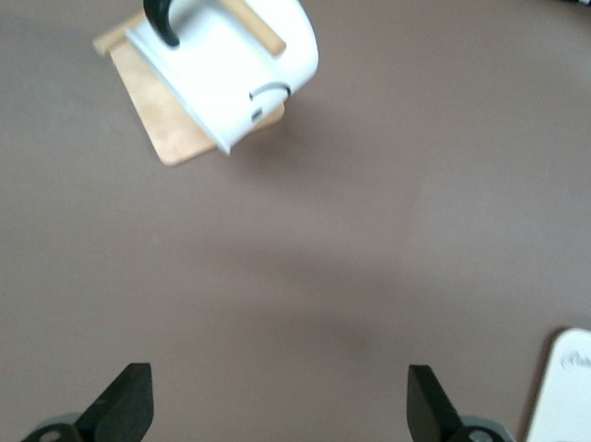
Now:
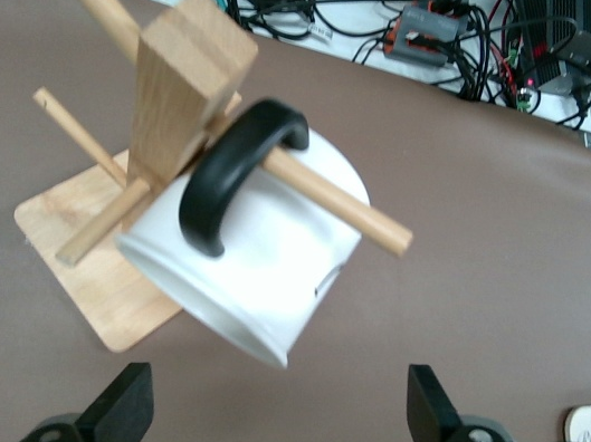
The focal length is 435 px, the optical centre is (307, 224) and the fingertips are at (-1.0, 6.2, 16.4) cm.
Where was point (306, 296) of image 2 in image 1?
[242, 98]
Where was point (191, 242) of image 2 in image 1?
[155, 30]
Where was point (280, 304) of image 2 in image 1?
[221, 98]
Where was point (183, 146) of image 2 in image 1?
out of view
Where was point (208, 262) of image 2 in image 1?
[168, 50]
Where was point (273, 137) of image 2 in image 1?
out of view
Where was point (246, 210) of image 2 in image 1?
[200, 18]
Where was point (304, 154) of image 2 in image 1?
out of view
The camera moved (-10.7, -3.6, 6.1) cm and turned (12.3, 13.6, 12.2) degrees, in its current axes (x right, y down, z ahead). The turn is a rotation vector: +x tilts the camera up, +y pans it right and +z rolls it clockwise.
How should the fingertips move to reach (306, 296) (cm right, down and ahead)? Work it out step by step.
Same point in image 1: (242, 98)
Lens distortion: small
Corrected for the turn = (242, 98) rotated by (-12.3, -13.6, -12.2) degrees = (118, 217)
Parallax in x = 118 - 306 = -188 px
Pixels from centre = 118 - 307 = -189 px
Depth = (focal length * move right - pixels from centre * move ahead) / parallax = (435 * (-10.7) - (-189) * 6.1) / (-188) = (-4654.5 - (-1152.9)) / (-188) = -3501.6 / (-188) = 18.6 cm
Right of the camera = (x - centre x) * depth / focal length = (306 - 307) * 18.6 / 435 = 0.0 cm
Down from the camera = (y - centre y) * depth / focal length = (296 - 224) * 18.6 / 435 = 3.1 cm
Offset = (right, down, depth) - fingertips = (0.0, 3.1, 18.6) - (-1.0, 6.2, 16.4) = (1.0, -3.1, 2.2) cm
Would the fingertips close on that exact spot? no
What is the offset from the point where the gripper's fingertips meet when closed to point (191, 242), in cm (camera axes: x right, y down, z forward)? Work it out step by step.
Same point in image 1: (155, 30)
Lens distortion: small
Corrected for the turn = (155, 30) rotated by (-12.3, -13.6, -12.2) degrees = (10, 165)
Parallax in x = 10 - 191 = -181 px
Pixels from centre = 10 - 307 = -297 px
Depth = (focal length * move right - pixels from centre * move ahead) / parallax = (435 * (-10.7) - (-297) * 6.1) / (-181) = (-4654.5 - (-1811.7)) / (-181) = -2842.8 / (-181) = 15.7 cm
Right of the camera = (x - centre x) * depth / focal length = (191 - 307) * 15.7 / 435 = -4.2 cm
Down from the camera = (y - centre y) * depth / focal length = (242 - 224) * 15.7 / 435 = 0.6 cm
Offset = (right, down, depth) - fingertips = (-4.2, 0.6, 15.7) - (-1.0, 6.2, 16.4) = (-3.2, -5.6, -0.7) cm
Would the fingertips close on that exact spot? no
